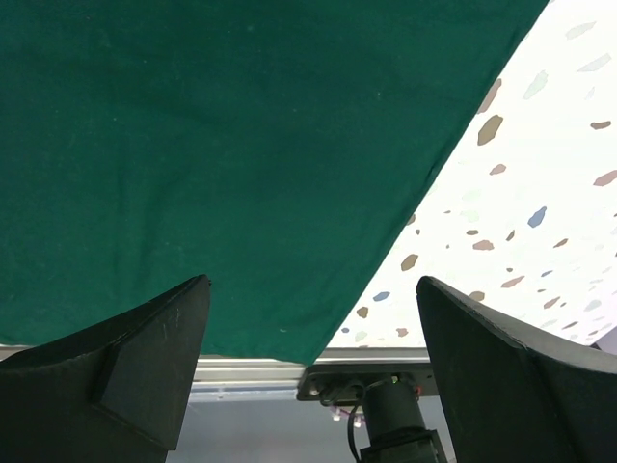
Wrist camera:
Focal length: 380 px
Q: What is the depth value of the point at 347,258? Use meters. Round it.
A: 0.29
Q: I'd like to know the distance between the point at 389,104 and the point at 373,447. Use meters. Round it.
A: 0.34
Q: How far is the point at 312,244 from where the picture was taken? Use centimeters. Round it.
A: 27
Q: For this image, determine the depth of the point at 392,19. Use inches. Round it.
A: 7
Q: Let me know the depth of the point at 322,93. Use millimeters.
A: 193
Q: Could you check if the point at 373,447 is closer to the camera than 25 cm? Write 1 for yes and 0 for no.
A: 0
